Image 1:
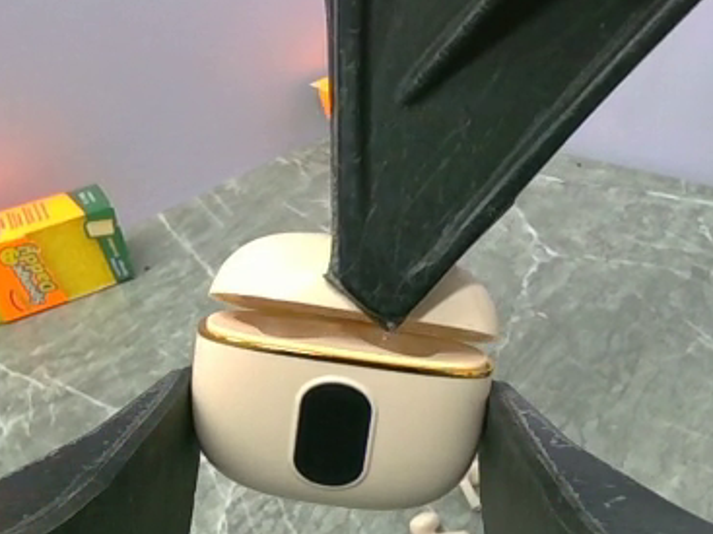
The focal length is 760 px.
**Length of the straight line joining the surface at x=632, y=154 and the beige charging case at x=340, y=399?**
I'd say 0.743 metres.

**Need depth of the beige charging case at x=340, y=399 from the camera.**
I'd estimate 0.127 metres.

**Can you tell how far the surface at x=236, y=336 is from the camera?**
About 0.127 metres from the camera.

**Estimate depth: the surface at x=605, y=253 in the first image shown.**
Close to 0.621 metres.

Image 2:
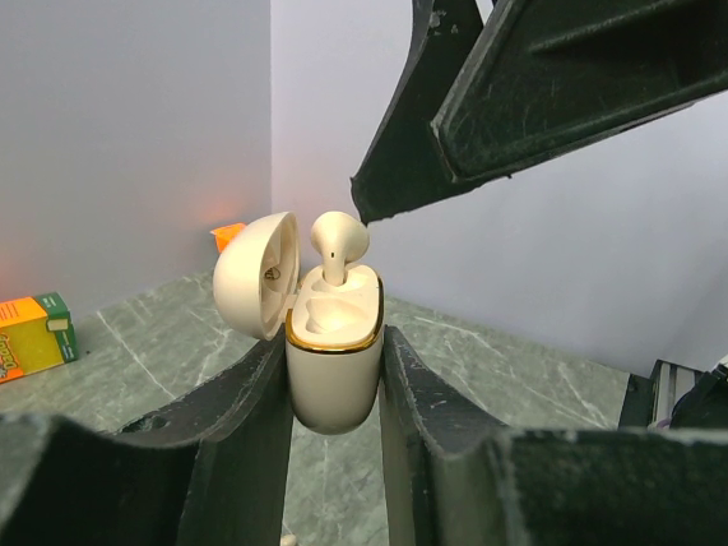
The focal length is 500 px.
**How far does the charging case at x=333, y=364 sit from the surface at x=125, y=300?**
About 0.770 metres.

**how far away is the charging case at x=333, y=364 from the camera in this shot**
I'd estimate 0.107 metres.

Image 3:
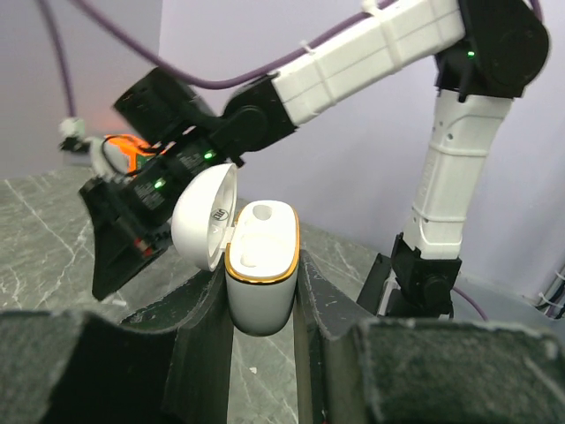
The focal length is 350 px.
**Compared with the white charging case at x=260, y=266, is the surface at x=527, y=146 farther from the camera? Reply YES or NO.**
YES

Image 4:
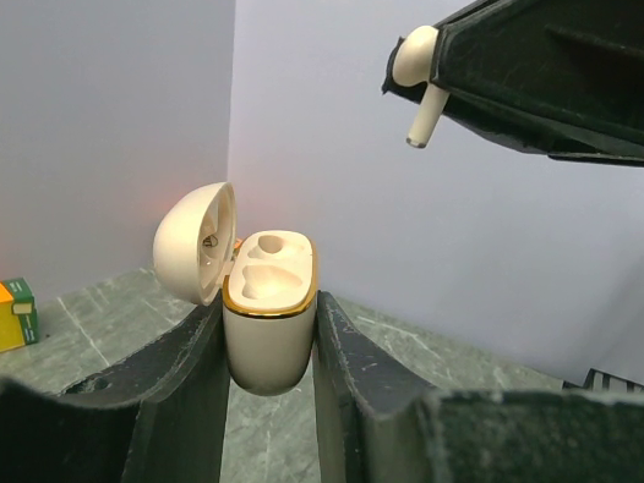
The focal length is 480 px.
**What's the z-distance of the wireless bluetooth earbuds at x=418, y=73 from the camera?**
Maybe 0.133 metres.

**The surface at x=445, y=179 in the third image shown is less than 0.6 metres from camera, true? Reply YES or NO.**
YES

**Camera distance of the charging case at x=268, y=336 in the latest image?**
Its depth is about 0.107 metres.

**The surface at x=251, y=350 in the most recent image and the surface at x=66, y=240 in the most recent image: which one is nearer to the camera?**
It looks like the surface at x=251, y=350 in the most recent image is nearer.

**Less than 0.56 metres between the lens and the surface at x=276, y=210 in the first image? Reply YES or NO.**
NO

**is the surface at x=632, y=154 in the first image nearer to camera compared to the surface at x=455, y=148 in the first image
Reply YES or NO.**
NO

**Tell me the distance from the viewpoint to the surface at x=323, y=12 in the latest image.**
Its depth is about 0.784 metres.

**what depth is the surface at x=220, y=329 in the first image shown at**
About 0.128 metres from the camera.

